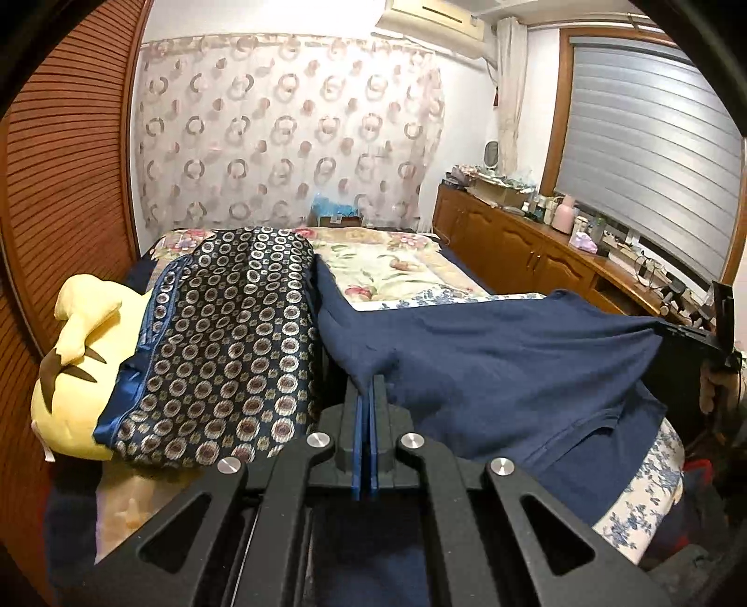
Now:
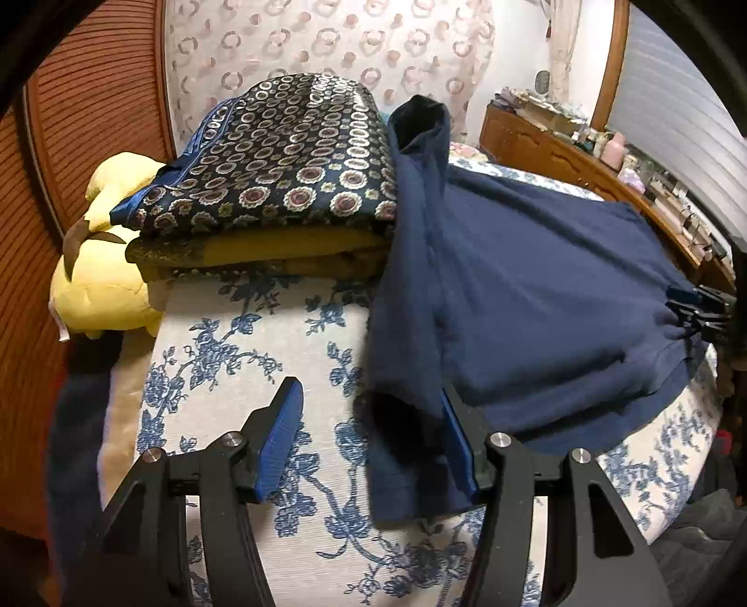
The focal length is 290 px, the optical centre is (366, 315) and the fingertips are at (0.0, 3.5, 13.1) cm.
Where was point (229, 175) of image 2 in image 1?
[182, 400]
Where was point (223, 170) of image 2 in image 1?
[176, 391]
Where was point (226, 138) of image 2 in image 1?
[174, 328]
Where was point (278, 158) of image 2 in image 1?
[220, 381]
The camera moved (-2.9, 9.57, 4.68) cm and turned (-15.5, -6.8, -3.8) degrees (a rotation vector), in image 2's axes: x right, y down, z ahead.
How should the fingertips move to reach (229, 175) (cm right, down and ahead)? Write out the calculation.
Match in image 1: (182, 400)
Lens distortion: too large to triangulate
Estimated depth ≈ 16.0 cm
Right of the camera ≈ -9.0 cm
Down from the camera ≈ -9.2 cm
From the fingertips = (right, down, depth) − fingertips = (-9.0, -9.2, 16.0) − (0.0, 3.5, 13.1) = (-9.0, -12.7, 2.9) cm
Is that point where the fingertips would close? no
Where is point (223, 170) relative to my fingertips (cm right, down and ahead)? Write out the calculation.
Match in image 1: (176, 391)
Lens distortion: too large to triangulate
Estimated depth ≈ 16.2 cm
Right of the camera ≈ -9.7 cm
Down from the camera ≈ -9.9 cm
From the fingertips = (right, down, depth) − fingertips = (-9.7, -9.9, 16.2) − (0.0, 3.5, 13.1) = (-9.7, -13.4, 3.1) cm
Is that point where the fingertips would close? no
